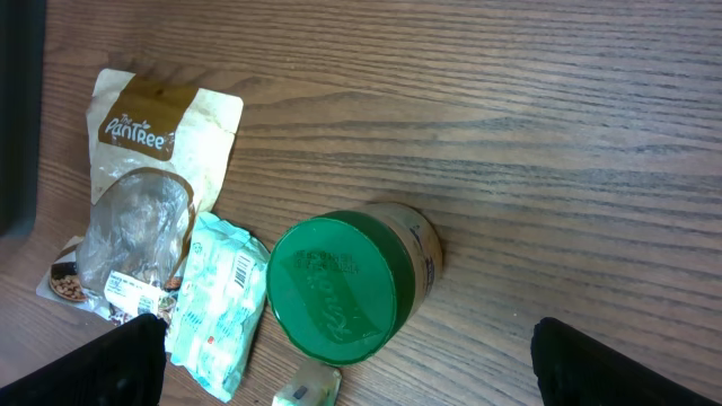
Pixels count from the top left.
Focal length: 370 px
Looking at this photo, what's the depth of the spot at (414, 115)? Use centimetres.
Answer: Approximately 22.2 cm.
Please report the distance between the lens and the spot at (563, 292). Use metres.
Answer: Approximately 0.194 m.
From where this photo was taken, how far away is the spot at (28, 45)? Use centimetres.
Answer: Approximately 37.3 cm.
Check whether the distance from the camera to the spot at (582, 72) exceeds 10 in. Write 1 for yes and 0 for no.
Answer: 0
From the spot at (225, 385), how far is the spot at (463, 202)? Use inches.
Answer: Approximately 8.7 in.
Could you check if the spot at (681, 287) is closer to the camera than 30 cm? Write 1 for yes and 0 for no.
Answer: 1
